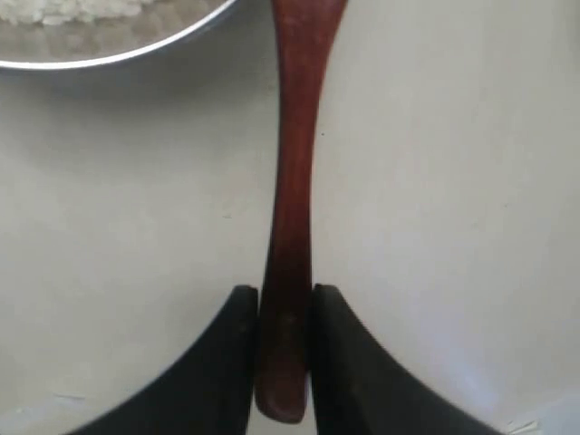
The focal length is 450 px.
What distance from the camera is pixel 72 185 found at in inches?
7.76

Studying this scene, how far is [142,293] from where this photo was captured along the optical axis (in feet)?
0.808

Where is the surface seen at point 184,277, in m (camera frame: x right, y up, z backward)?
(-0.058, -0.044, -0.249)

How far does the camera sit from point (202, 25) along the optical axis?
0.109 meters

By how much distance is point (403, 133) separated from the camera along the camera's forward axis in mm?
234

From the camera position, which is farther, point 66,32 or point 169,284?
point 169,284

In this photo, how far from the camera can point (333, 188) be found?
243 mm

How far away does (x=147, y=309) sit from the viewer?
0.254m

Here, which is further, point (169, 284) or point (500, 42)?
point (169, 284)

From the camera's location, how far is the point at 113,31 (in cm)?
12.0

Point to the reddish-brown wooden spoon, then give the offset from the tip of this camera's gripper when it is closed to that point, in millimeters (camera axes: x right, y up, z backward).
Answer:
[292,207], offset (1, 30, 17)

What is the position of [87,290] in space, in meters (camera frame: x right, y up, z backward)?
(-0.105, -0.048, -0.234)

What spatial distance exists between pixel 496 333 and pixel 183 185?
31.4 centimetres

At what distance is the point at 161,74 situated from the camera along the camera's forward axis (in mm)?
181

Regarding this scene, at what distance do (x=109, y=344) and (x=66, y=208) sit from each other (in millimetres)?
100

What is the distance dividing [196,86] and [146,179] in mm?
50

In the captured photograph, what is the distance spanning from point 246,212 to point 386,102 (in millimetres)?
90

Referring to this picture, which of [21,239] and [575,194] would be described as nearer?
[21,239]
